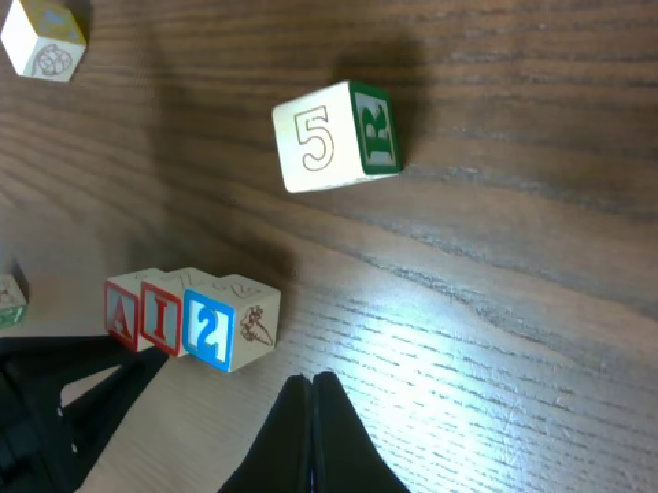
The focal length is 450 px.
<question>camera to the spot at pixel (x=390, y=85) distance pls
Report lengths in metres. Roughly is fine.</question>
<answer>0.15 m.</answer>
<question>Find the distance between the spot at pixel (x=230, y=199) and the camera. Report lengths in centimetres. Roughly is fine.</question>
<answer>20 cm.</answer>
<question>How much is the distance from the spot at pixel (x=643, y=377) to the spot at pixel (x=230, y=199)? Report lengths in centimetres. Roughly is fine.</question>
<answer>16 cm.</answer>
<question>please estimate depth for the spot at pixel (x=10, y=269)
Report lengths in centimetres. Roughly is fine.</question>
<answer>35 cm.</answer>
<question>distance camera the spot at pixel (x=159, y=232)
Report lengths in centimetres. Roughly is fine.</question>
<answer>23 cm.</answer>
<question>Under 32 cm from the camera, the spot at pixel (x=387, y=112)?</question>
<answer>Yes.</answer>
